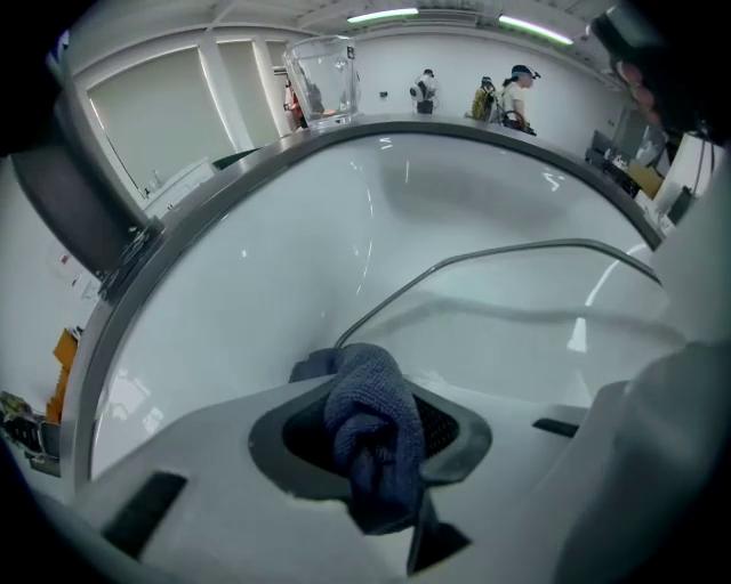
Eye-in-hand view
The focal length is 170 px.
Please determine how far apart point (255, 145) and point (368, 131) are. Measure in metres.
About 3.398 meters
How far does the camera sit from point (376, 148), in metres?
About 0.145 meters
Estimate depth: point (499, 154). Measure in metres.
About 0.111 meters
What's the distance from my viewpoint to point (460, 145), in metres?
About 0.120 meters
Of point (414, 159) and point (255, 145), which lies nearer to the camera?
Point (414, 159)
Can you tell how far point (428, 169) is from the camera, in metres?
About 0.146 meters
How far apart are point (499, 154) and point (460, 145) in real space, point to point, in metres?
About 0.039 meters
